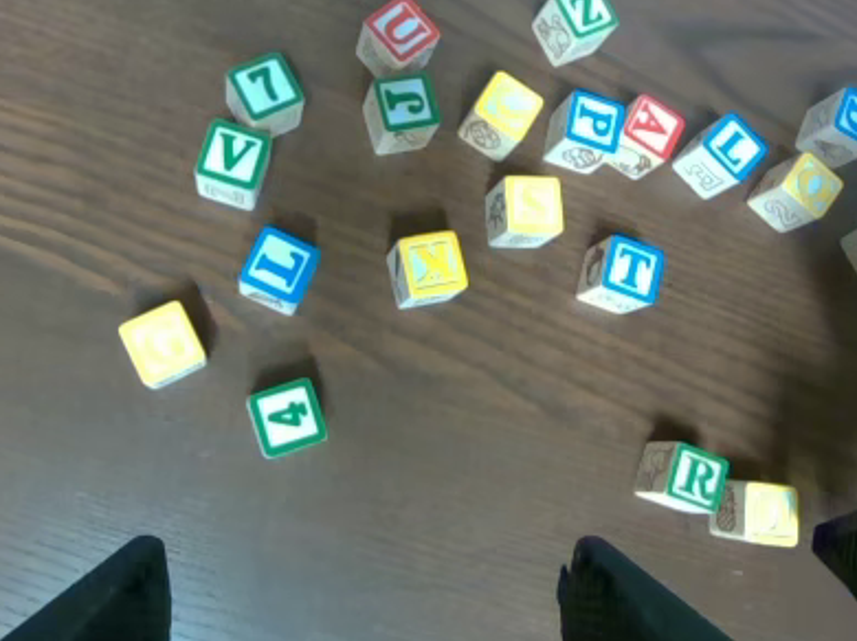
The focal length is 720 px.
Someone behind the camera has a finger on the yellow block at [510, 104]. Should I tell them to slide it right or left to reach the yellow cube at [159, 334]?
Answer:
Left.
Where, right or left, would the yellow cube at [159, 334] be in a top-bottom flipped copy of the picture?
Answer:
Left.
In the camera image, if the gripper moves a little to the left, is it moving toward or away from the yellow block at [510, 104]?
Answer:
Away from.
